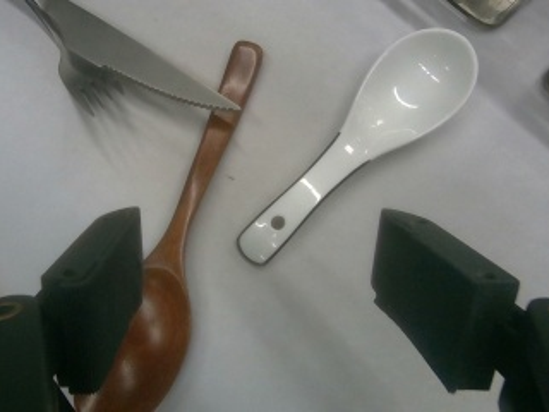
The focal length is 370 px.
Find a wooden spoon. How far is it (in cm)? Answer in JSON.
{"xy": [150, 356], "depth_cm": 14.4}
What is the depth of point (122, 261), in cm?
8.3
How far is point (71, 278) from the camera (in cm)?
6.8
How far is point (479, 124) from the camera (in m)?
0.178
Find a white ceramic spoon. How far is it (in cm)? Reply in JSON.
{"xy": [417, 84], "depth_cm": 17.6}
